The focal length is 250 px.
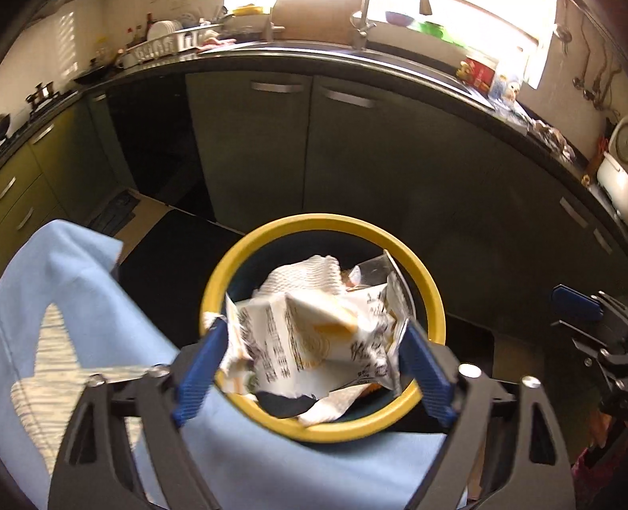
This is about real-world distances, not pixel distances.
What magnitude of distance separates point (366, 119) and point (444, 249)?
417 mm

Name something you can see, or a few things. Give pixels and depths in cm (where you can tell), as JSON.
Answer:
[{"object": "blue star-print cloth", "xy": [53, 306]}, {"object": "yellow-rimmed trash bin", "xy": [430, 297], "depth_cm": 22.9}, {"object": "white paper towel", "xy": [301, 274], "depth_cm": 25.1}]

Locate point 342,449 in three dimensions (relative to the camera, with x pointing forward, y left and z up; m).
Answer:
(0.151, -0.024, -0.157)

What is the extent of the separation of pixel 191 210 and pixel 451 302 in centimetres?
117.4

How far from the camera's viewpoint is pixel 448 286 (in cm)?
74.4

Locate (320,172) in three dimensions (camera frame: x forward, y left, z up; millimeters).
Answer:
(619, -19, 215)

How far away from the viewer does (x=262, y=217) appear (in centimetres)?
86.9

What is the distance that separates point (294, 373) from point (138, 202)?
147.1cm

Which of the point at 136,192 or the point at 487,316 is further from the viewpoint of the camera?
the point at 136,192

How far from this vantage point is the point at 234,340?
198 millimetres

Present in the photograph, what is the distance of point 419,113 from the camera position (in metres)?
0.398

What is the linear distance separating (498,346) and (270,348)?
1094 millimetres

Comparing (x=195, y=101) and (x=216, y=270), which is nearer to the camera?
(x=216, y=270)

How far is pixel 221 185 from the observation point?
2.680 ft

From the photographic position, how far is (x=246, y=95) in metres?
0.504

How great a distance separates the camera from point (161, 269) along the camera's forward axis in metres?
0.930

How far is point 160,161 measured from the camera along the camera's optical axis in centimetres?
84.0

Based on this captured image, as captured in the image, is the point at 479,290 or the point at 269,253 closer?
the point at 269,253
